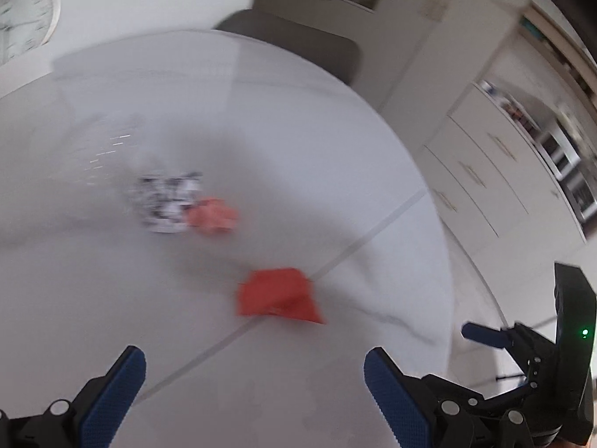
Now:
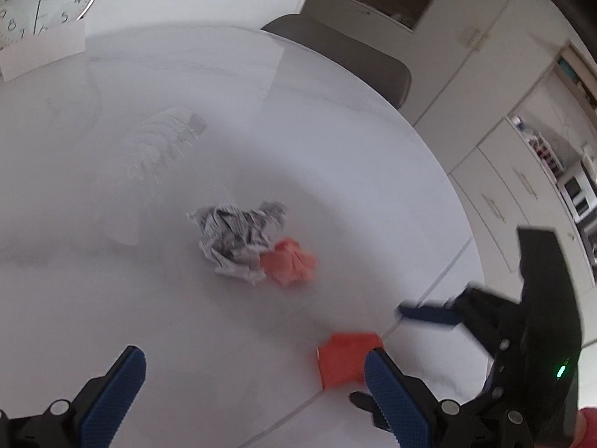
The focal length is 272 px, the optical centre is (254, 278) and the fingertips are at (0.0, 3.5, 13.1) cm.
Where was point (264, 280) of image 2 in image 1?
[189, 231]
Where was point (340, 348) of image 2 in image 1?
[261, 282]
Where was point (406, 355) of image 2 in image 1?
[342, 294]
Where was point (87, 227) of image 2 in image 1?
[53, 210]
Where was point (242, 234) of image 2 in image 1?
[164, 195]
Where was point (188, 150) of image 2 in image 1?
[135, 140]
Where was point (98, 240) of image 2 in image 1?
[61, 219]
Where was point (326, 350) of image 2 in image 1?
[246, 284]
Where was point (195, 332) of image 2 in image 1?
[132, 277]
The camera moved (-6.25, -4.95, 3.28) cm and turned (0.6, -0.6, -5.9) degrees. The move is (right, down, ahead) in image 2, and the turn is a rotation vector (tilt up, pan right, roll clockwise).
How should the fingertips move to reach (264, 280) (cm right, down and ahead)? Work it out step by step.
Same point in image 1: (189, 231)
Lens distortion: small
Without the rotation = (189, 231) rotated by (-0.6, 0.6, 5.9) degrees = (197, 228)
Shift in x = 197 − 264 = -67 px
Pixels from centre = 197 − 254 = -57 px
Depth = (focal length × move right − pixels from centre × move ahead) ÷ shift = (272 × (-6.25) − (-57) × 3.28) ÷ (-67) = (-1700 − (-186.96)) ÷ (-67) = -1513.04 ÷ (-67) = 22.6 cm
Right of the camera = (x − centre x) × depth ÷ focal length = (264 − 254) × 22.6 ÷ 272 = 0.8 cm
Down from the camera = (y − centre y) × depth ÷ focal length = (280 − 278) × 22.6 ÷ 272 = 0.2 cm
From the fingertips = (right, down, depth) − fingertips = (0.8, 0.2, 22.6) − (0.0, 3.5, 13.1) = (0.8, -3.3, 9.5) cm
Between the fingers? no
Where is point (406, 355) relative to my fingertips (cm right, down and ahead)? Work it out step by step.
Same point in image 1: (342, 294)
Lens distortion: too large to triangulate
Estimated depth ≈ 23.3 cm
Right of the camera ≈ 15.2 cm
Down from the camera ≈ 7.7 cm
From the fingertips = (right, down, depth) − fingertips = (15.2, 7.7, 23.3) − (0.0, 3.5, 13.1) = (15.2, 4.2, 10.2) cm
Between the fingers? no
